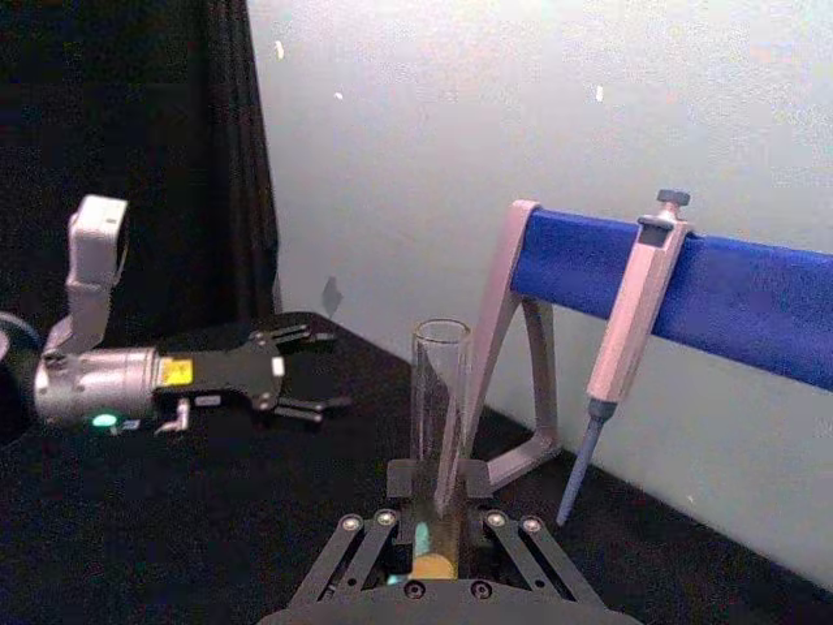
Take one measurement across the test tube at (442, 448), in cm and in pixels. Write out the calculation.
True size ≈ 1.3 cm
Opposite edges: (411, 447), (462, 449)
Size in pixels = √((462 - 411)² + (449 - 447)²) = 51 px
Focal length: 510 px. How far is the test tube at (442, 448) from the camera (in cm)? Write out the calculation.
Distance = focal length · true size / size in pixels = 510 · 1.3 / 51 = 13.0 cm
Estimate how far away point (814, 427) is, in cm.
37.9
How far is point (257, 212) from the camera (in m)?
1.000
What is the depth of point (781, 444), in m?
0.398
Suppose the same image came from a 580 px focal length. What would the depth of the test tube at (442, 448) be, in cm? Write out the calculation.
Distance = focal length · true size / size in pixels = 580 · 1.3 / 51 = 14.8 cm
